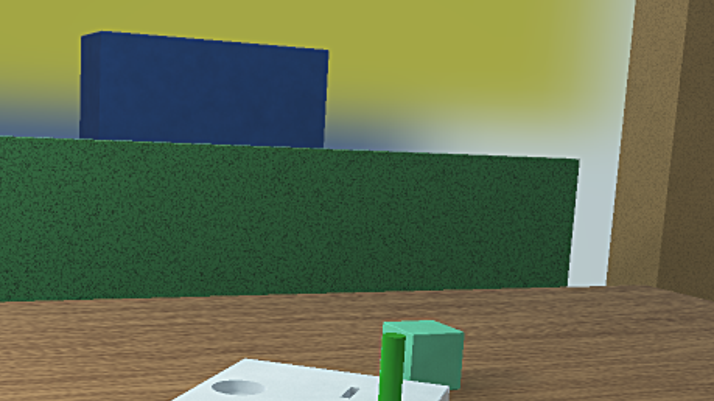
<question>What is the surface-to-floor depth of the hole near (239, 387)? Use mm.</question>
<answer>about 7 millimetres</answer>
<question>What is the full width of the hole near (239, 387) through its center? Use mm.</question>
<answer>about 28 millimetres</answer>
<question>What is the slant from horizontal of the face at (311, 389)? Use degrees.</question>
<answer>about 0°</answer>
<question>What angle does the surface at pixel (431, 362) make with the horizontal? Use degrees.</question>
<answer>about 90°</answer>
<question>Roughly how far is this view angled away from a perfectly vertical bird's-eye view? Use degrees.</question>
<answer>about 85°</answer>
